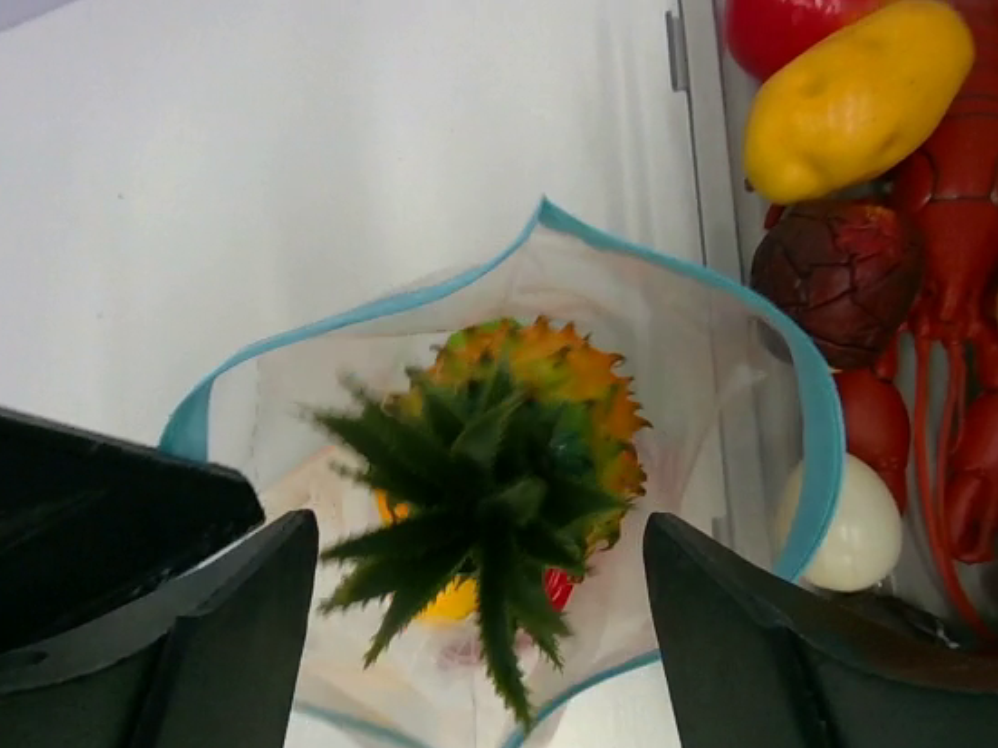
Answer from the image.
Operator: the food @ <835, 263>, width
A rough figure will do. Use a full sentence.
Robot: For the food @ <835, 263>, the width is 6cm.
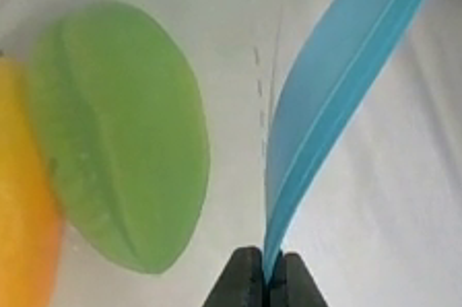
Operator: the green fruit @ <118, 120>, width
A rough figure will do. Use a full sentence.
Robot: For the green fruit @ <118, 120>, the width is 6cm.
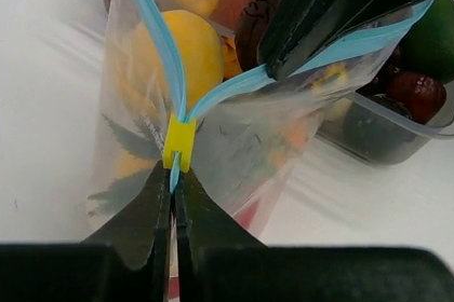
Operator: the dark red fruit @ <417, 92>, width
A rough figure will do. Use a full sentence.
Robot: For the dark red fruit @ <417, 92>, the width is 5cm.
